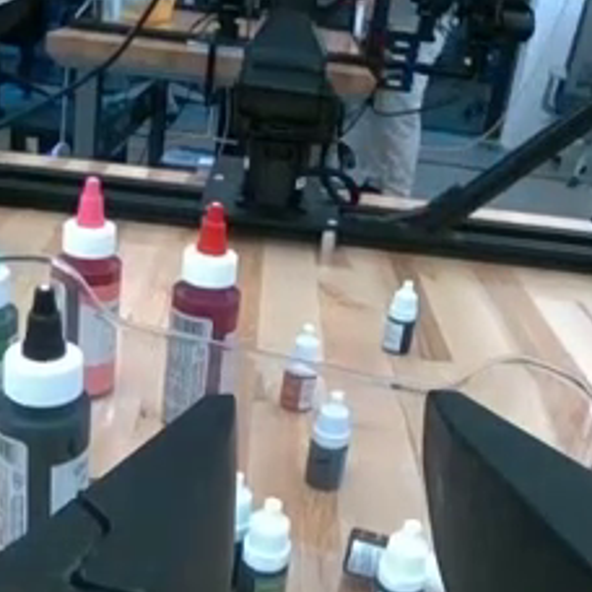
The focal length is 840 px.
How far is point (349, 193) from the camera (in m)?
0.846
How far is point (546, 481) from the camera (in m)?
0.079
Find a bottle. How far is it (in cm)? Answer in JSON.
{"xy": [42, 419], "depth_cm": 26.3}
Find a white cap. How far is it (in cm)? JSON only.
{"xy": [268, 525], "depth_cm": 31.7}
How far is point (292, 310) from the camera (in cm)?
62.3
